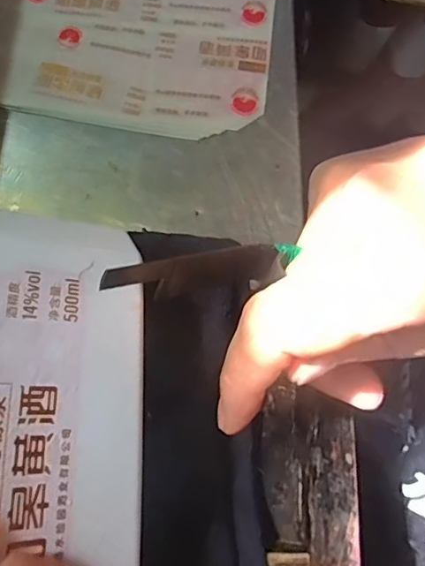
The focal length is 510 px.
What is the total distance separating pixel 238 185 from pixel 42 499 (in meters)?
0.219

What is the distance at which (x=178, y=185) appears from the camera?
0.307 metres

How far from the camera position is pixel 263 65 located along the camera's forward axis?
0.324m

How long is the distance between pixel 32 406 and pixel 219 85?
25.1 cm

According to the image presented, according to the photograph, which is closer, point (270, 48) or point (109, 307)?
point (109, 307)

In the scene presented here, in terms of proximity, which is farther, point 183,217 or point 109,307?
point 183,217

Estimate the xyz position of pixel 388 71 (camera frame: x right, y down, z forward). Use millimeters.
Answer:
(231, -285, 697)

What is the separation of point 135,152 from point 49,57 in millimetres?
90

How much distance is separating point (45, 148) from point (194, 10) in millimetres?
139

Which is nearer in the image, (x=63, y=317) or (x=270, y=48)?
(x=63, y=317)

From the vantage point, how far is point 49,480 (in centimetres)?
13.1

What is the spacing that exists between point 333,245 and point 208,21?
0.245 metres

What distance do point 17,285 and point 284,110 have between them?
9.51 inches

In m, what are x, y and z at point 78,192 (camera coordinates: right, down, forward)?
(-0.083, -0.056, 0.304)

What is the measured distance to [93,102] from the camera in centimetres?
31.0

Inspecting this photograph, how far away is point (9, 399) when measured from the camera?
0.127 metres

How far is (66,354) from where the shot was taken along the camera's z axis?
5.39 inches

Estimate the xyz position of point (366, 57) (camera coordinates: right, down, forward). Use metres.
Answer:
(0.200, -0.298, 0.682)

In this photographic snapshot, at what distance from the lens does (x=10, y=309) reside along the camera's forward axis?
0.421 ft

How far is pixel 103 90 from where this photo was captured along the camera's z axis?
0.313 metres

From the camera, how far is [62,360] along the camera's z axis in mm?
136
